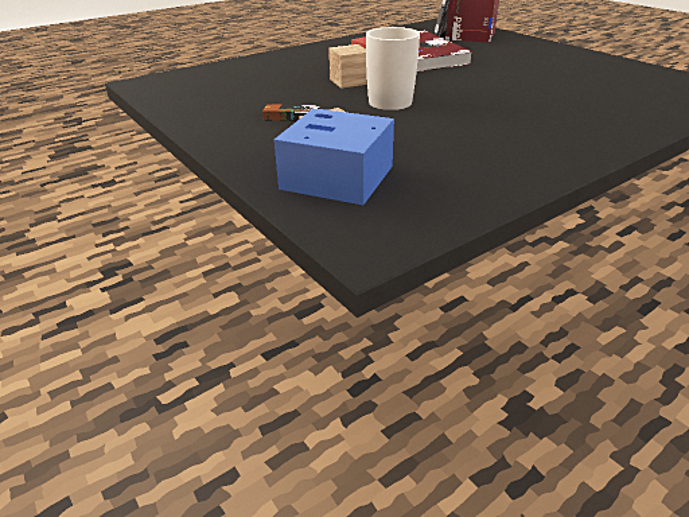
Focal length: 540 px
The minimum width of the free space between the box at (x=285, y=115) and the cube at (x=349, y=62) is 5.2 inches.
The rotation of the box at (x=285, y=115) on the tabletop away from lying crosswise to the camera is 9 deg.
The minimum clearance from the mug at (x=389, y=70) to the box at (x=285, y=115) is 3.5 inches.
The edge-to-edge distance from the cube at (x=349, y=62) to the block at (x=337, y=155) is 10.5 inches.
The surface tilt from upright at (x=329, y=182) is 0 deg.
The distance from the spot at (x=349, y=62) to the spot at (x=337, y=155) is 15.6 inches.
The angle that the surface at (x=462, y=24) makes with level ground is 90 deg.
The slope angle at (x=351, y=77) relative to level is 90 deg.
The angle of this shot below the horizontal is 35 deg.
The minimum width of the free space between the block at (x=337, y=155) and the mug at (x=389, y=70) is 7.1 inches.
